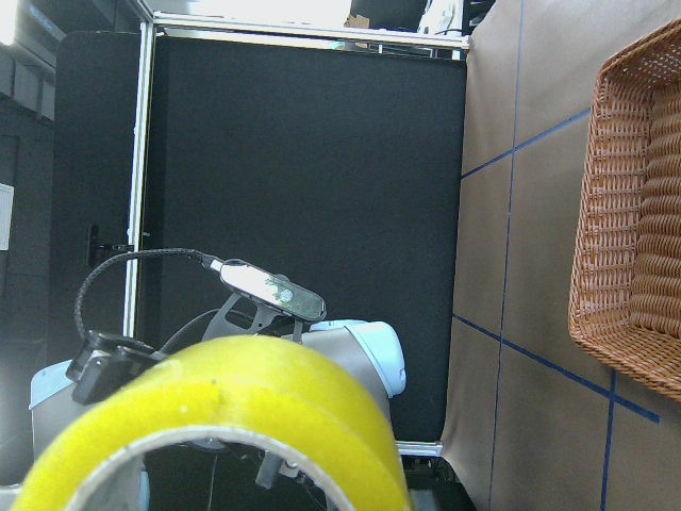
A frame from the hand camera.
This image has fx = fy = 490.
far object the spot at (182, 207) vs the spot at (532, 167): The spot at (182, 207)
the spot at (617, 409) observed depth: 61.9 cm
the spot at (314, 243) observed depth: 141.3 cm
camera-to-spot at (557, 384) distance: 77.9 cm
